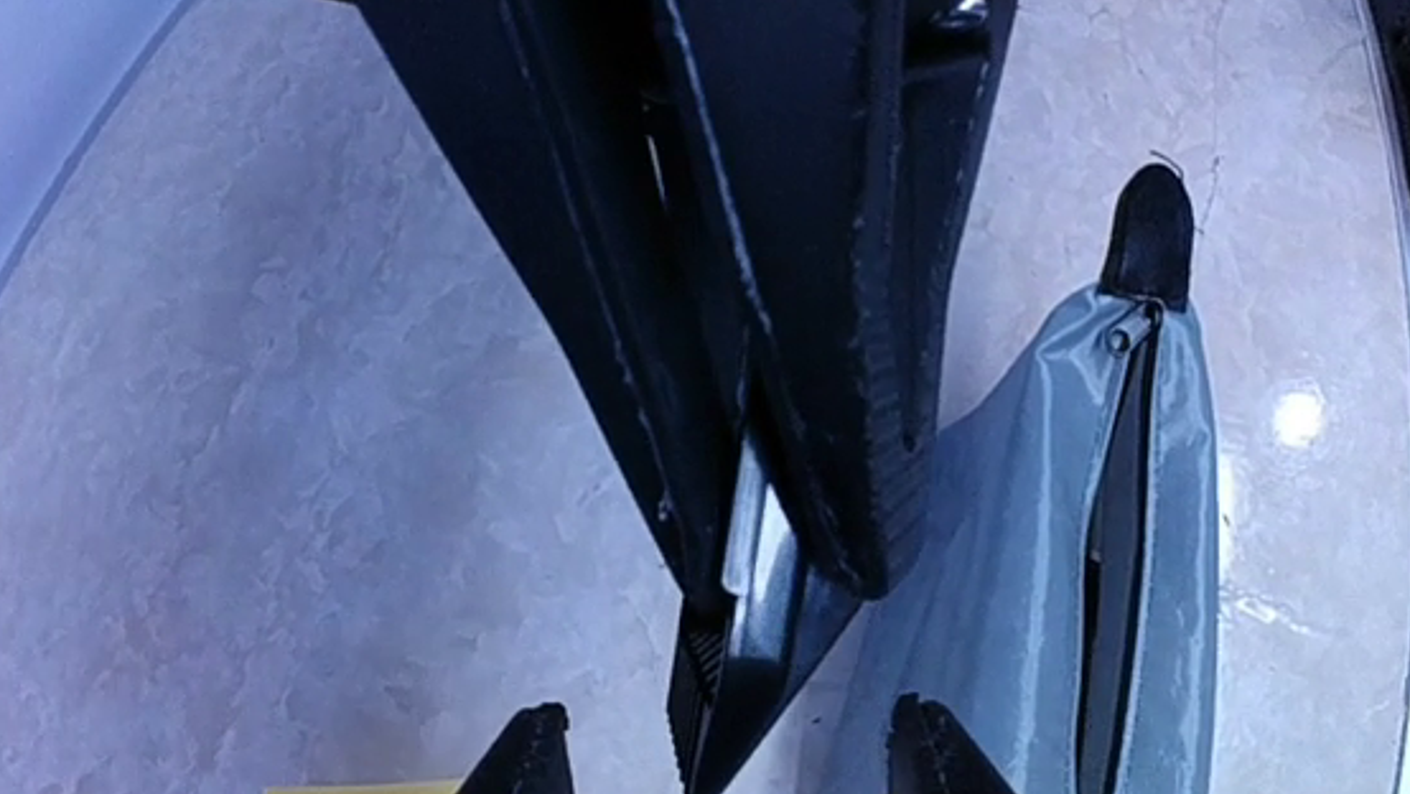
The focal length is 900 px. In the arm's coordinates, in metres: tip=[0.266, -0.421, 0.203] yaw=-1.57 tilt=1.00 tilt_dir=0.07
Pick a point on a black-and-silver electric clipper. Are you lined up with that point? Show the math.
Black-and-silver electric clipper: at (754, 645)
Spot straight below the gripper: (729, 744)
Gap right in the image: about 0.005 m
Gap up in the image: about 0.010 m
Image right, in the arm's axes = (cos(yaw), sin(yaw)) = (cos(-1.57), sin(-1.57)) = (0.001, -1.000)
Image up, in the arm's axes = (-sin(yaw), cos(yaw)) = (1.000, 0.001)
Move = gap right * image right + gap up * image up = 0.005 * (0.001, -1.000) + 0.010 * (1.000, 0.001) = (0.010, -0.005) m
Goal = tip + move = (0.266, -0.421) + (0.010, -0.005) = (0.276, -0.426) m
Distance to move = sqrt(0.010^2 + (-0.005)^2) = 0.011 m
Lined up (within 0.02 m)? 0.011 < 0.02, so yes
